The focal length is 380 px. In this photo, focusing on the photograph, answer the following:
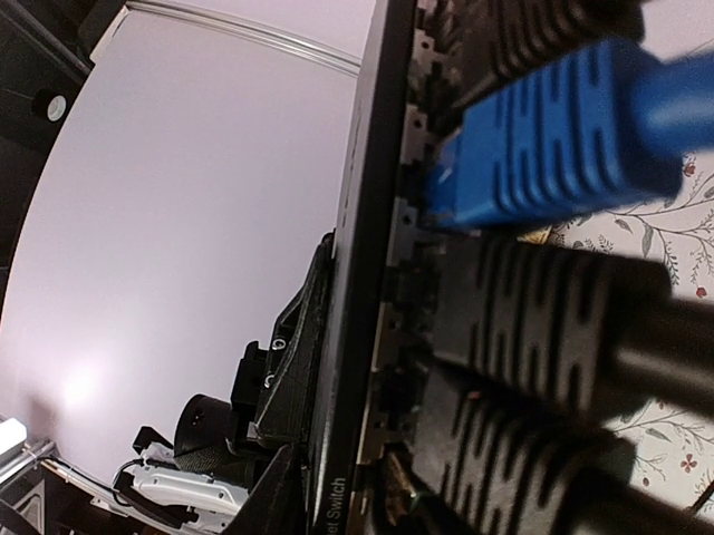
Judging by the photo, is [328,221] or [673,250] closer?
[673,250]

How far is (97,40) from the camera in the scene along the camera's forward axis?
1.75m

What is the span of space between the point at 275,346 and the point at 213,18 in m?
0.77

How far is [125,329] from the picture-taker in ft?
2.10

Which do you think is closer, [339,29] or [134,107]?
[339,29]

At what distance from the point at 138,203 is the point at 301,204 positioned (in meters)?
0.32

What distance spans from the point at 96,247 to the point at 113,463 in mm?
463

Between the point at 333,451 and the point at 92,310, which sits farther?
the point at 92,310

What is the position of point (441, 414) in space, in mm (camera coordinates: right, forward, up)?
(11, 48, -20)

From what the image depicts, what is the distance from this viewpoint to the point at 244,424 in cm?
16.5

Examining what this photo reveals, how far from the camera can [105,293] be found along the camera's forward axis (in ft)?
2.08

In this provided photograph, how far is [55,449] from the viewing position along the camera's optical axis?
23.97 inches

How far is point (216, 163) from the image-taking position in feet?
2.17

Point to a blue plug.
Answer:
[558,134]

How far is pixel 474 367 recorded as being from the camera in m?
0.05

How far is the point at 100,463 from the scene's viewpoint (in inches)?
24.58

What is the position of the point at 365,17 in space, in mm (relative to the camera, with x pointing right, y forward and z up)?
(11, 540, 413)

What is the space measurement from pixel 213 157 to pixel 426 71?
0.69m
